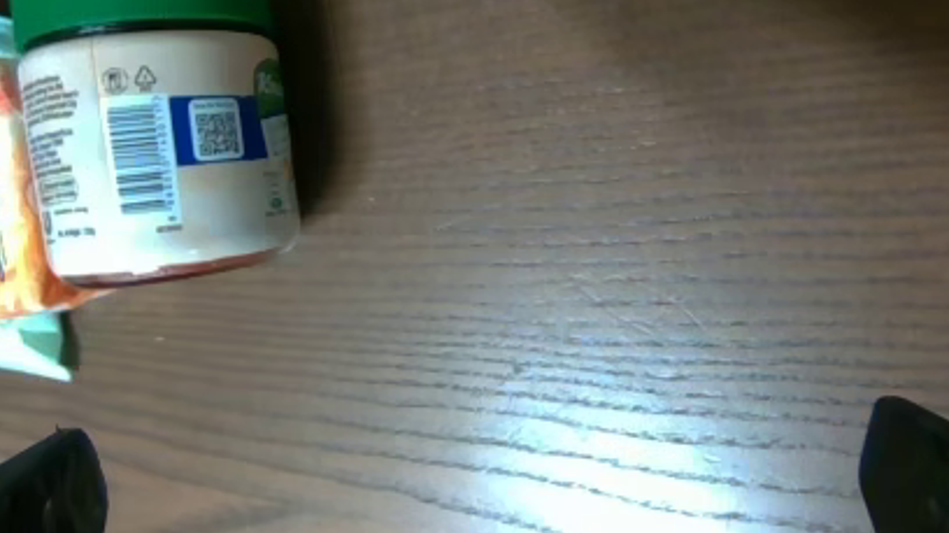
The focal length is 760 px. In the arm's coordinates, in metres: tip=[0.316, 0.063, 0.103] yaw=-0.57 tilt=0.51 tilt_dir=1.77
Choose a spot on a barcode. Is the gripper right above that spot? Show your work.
Barcode: pixel (136, 122)
Going straight down, the gripper lands at: (621, 307)
Offset right in the image: about -0.103 m
Offset up in the image: about 0.048 m
Image right, in the arm's axes = (cos(yaw), sin(yaw)) = (cos(-0.57), sin(-0.57)) = (0.842, -0.540)
Image up, in the arm's axes = (-sin(yaw), cos(yaw)) = (0.540, 0.842)
Move = offset right * image right + offset up * image up = -0.103 * (0.842, -0.540) + 0.048 * (0.540, 0.842) = (-0.061, 0.096) m
Goal = tip + move = (0.316, 0.063) + (-0.061, 0.096) = (0.255, 0.159) m
Length of the move = sqrt((-0.061)^2 + 0.096^2) = 0.114 m
Lined up (within 0.02 m)? 0.114 >= 0.02, so no
